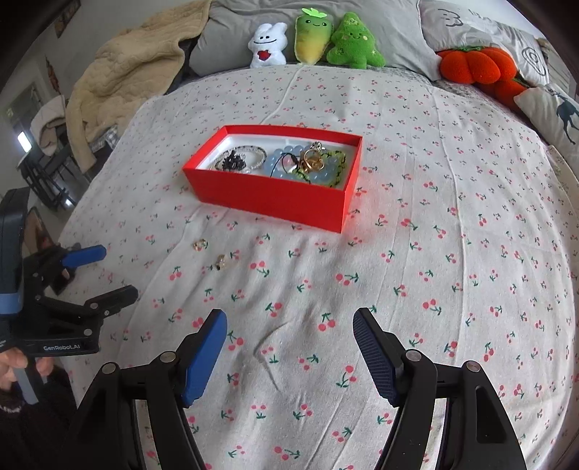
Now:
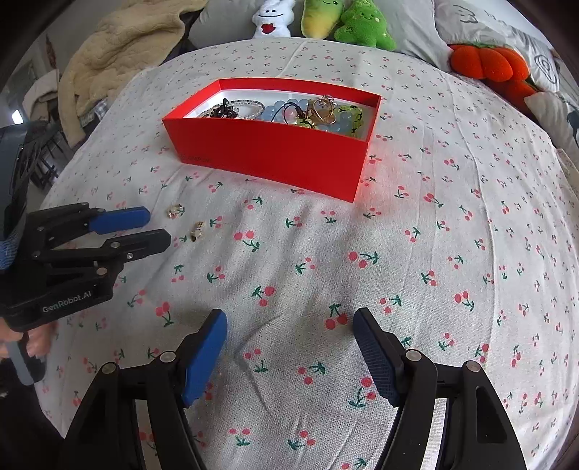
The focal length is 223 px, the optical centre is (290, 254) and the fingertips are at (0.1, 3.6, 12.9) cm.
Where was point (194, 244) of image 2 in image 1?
[219, 272]
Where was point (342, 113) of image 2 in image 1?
[329, 158]
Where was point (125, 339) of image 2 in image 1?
[168, 346]
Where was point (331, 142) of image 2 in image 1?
[318, 191]
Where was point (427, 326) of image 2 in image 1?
[399, 328]
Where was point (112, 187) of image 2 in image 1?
[139, 221]
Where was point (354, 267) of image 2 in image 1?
[340, 285]
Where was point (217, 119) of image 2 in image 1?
[229, 172]
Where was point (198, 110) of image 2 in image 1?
[210, 157]
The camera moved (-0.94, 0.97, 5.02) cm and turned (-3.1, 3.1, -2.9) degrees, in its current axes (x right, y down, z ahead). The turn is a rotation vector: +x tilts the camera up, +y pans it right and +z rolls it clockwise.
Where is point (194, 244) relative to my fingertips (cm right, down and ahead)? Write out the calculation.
Match in image 1: (219, 272)
Lens distortion: too large to triangulate
Estimated depth ≈ 15.2 cm
Right of the camera ≈ -7.0 cm
Down from the camera ≈ -0.8 cm
Offset = (right, down, depth) − fingertips = (-7.0, -0.8, 15.2) − (0.1, 3.6, 12.9) = (-7.1, -4.4, 2.3) cm
Between the fingers? no
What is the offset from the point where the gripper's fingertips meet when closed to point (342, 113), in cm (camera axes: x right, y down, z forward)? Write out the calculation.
Match in image 1: (329, 158)
Lens distortion: too large to triangulate
Estimated depth ≈ 15.2 cm
Right of the camera ≈ 4.2 cm
Down from the camera ≈ -11.5 cm
Offset = (right, down, depth) − fingertips = (4.2, -11.5, 15.2) − (0.1, 3.6, 12.9) = (4.1, -15.1, 2.3) cm
Between the fingers? no
